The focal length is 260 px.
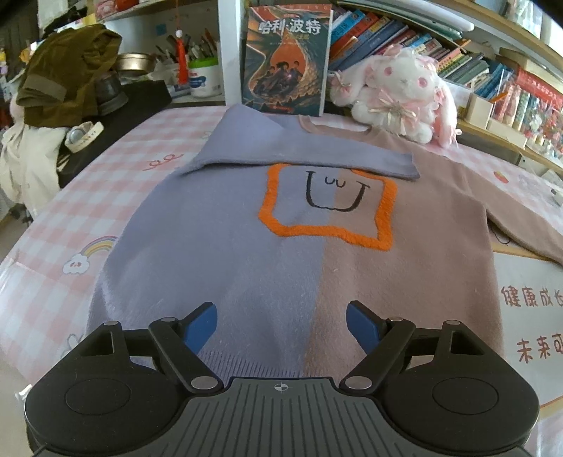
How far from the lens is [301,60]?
39.6 centimetres

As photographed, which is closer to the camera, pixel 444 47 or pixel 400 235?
pixel 400 235

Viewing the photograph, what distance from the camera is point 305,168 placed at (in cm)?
29.1

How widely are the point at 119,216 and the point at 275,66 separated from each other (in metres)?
0.384

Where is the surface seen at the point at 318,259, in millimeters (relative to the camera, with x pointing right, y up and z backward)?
(29, -13, -212)

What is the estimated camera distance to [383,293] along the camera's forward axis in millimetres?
196

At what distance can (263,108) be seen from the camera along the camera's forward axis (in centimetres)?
47.5

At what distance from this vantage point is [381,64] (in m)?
0.364

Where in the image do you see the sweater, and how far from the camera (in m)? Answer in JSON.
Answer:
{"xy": [246, 246], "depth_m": 0.224}

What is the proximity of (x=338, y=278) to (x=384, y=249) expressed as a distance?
0.196 ft

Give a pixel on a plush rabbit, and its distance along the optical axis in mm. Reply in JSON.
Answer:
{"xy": [398, 91], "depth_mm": 371}

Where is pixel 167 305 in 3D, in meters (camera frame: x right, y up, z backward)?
(-0.087, -0.047, -0.183)

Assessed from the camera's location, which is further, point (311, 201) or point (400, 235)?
point (311, 201)

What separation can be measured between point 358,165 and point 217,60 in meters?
0.479

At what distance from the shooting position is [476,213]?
25.0 centimetres

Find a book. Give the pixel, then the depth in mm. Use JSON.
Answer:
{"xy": [287, 60], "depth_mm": 405}

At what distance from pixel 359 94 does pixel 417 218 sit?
0.305m

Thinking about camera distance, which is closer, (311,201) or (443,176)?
(311,201)

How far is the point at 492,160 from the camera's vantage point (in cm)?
41.6

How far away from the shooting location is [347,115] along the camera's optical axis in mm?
473
